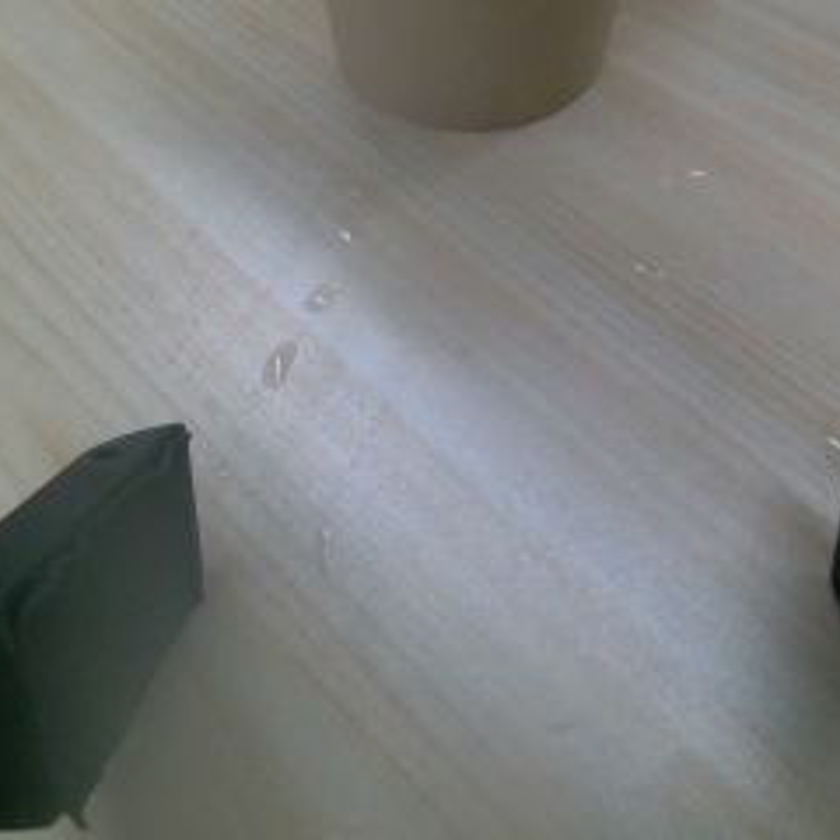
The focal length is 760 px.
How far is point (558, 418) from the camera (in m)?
0.11
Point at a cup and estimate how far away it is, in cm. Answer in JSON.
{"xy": [470, 64], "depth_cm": 12.7}
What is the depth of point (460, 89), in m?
0.13
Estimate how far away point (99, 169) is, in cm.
13.8
